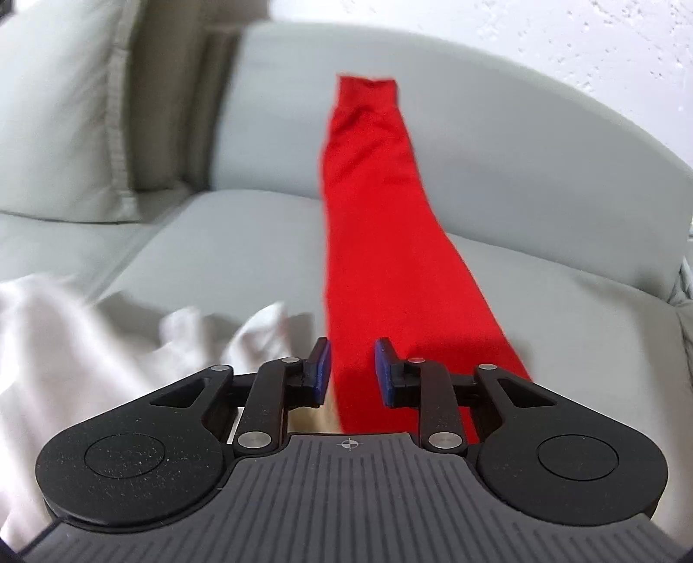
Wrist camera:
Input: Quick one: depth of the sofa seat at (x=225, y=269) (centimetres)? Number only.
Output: 30
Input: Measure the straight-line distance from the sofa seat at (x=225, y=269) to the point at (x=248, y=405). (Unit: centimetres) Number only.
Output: 25
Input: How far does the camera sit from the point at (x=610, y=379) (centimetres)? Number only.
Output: 23
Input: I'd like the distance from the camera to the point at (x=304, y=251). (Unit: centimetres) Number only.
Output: 33
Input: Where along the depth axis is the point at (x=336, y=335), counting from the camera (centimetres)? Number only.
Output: 25
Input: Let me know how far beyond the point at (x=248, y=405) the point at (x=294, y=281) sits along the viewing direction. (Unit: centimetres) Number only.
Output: 23
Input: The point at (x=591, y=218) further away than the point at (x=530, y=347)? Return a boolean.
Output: True
